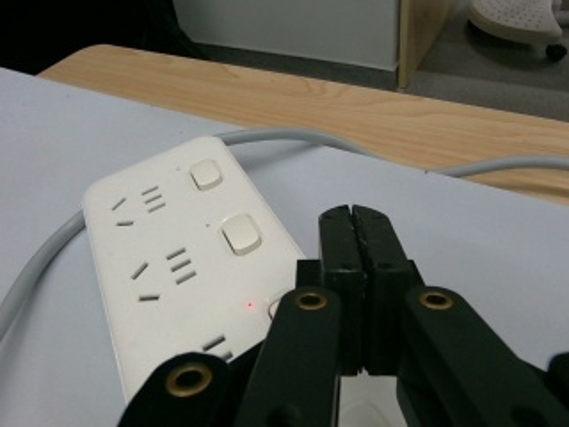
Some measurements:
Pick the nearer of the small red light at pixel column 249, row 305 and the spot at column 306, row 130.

The small red light at pixel column 249, row 305

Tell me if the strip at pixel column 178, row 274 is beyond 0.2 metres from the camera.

No

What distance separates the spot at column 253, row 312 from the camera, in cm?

12.8 centimetres

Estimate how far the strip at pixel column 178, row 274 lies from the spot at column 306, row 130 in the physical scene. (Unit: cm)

11.4 centimetres

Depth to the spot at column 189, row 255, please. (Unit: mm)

149 millimetres

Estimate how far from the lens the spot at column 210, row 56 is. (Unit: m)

1.553 metres

